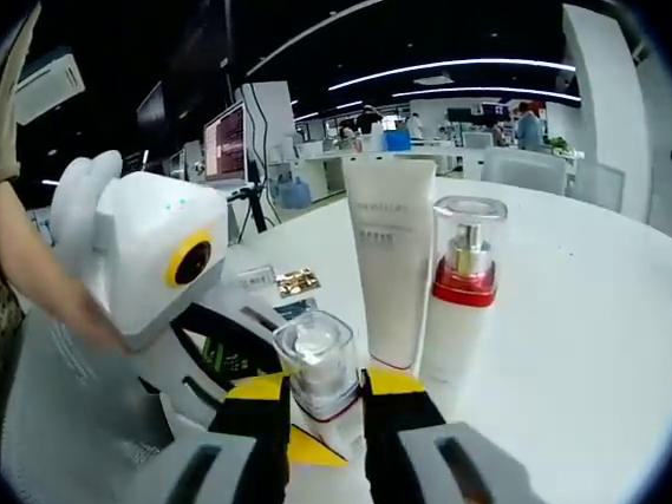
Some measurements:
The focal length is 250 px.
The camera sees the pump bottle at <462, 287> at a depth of 11 cm.
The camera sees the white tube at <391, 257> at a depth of 15 cm.
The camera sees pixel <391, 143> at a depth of 266 cm.
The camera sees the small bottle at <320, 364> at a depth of 9 cm.
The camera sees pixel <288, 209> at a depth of 348 cm.
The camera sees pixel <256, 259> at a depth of 50 cm.
